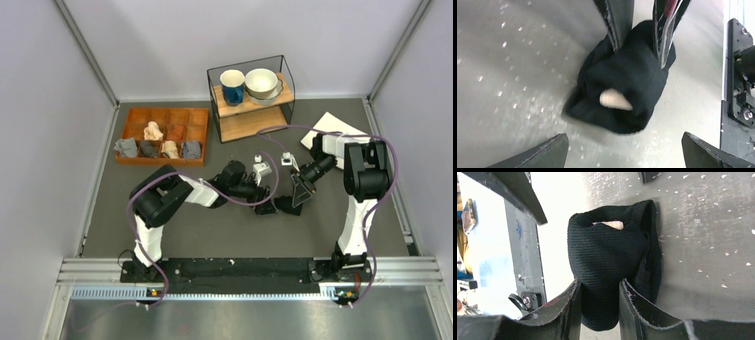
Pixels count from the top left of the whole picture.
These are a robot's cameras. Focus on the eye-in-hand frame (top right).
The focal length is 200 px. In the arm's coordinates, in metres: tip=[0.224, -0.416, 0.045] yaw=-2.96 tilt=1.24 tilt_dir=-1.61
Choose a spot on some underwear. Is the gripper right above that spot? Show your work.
Underwear: pixel (630, 67)
Spot straight below the gripper: (605, 143)
Error right in the picture ≈ -0.010 m, ignoring height (the point only appears right of the landing spot because of the viewpoint)
Error up in the picture ≈ 0.046 m
Picture right, in the arm's axes = (cos(yaw), sin(yaw)) = (cos(-2.96), sin(-2.96)) = (-0.984, -0.181)
Picture up, in the arm's axes = (-sin(yaw), cos(yaw)) = (0.181, -0.984)
Move = error right × picture right + error up × picture up = -0.010 × (-0.984, -0.181) + 0.046 × (0.181, -0.984) = (0.018, -0.043) m
Goal = tip + move = (0.224, -0.416) + (0.018, -0.043) = (0.242, -0.459) m
Distance to move = √(0.018² + (-0.043)²) = 0.047 m
Lined up (within 0.02 m)? 0.047 ≥ 0.02, so no
